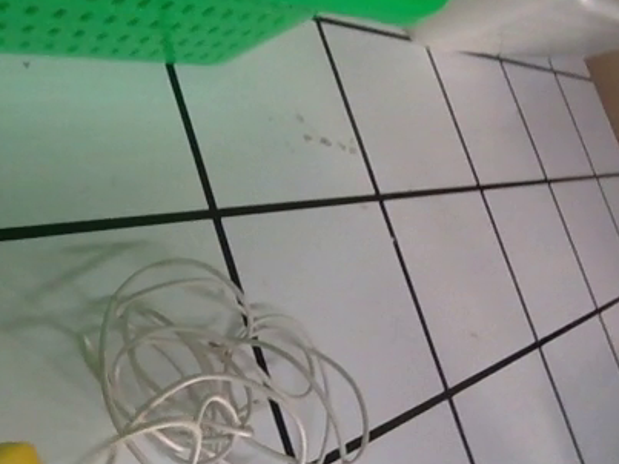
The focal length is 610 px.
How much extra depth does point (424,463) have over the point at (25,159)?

6.8 cm

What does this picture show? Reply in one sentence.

A tangled whitish cord lies on a white tiled surface with dark grout lines, with part of a green perforated basket and a white object at the top and a bit of something yellow in the bottom left corner.

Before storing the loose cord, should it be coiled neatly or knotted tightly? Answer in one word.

Coiled

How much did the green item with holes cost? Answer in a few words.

Can't tell from the photo.

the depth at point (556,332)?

37.5 cm

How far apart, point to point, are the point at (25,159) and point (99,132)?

2.8 cm

